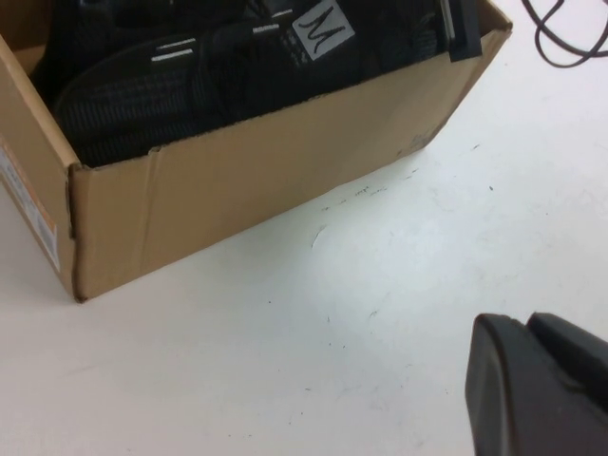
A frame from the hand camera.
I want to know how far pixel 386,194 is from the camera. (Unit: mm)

447mm.

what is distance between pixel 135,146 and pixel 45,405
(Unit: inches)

6.7in.

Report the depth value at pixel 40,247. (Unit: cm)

34.5cm.

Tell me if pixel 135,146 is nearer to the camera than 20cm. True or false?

False.

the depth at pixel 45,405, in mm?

301mm.

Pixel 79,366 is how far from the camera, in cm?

31.6cm.

